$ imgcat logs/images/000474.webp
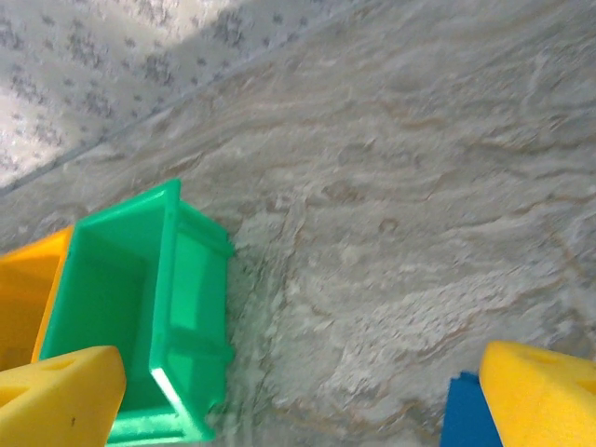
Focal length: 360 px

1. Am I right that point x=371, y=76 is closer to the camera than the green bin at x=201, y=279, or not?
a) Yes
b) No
b) No
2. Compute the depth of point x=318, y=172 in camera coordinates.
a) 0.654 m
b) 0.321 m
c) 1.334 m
b) 0.321 m
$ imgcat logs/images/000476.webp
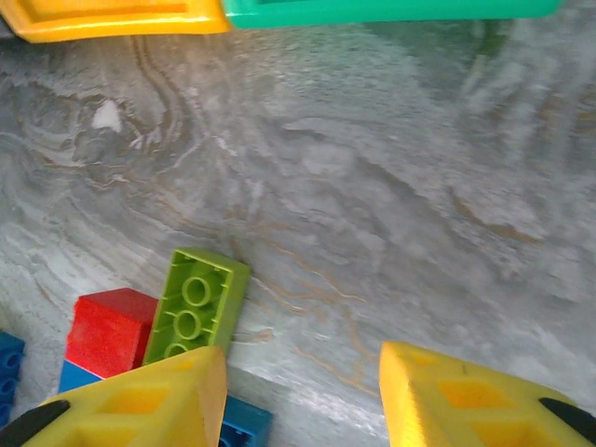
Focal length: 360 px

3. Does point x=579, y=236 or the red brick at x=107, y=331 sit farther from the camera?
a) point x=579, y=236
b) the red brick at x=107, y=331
b) the red brick at x=107, y=331
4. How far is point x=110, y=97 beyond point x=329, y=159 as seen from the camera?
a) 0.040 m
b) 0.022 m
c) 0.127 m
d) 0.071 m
a) 0.040 m
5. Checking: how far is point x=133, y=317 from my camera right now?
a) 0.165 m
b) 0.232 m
a) 0.165 m
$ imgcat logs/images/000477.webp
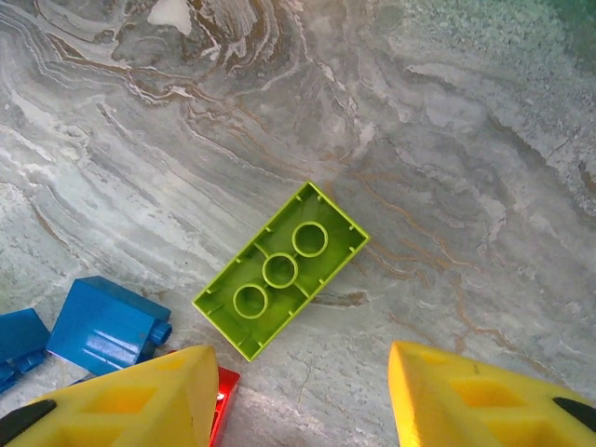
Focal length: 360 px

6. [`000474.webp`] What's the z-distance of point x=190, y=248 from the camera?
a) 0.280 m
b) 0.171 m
a) 0.280 m
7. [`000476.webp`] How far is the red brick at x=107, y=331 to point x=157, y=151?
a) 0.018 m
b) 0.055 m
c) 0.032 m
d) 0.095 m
d) 0.095 m
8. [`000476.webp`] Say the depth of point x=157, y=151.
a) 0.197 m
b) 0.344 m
a) 0.197 m
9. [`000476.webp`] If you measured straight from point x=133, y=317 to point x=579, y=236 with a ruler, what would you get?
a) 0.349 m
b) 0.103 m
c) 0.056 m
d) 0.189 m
d) 0.189 m
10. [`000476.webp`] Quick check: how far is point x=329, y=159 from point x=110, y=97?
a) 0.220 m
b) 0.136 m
b) 0.136 m
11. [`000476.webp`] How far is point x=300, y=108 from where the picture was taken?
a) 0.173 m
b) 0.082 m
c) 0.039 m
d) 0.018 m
a) 0.173 m
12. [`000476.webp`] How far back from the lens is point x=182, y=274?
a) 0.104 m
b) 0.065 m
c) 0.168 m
c) 0.168 m
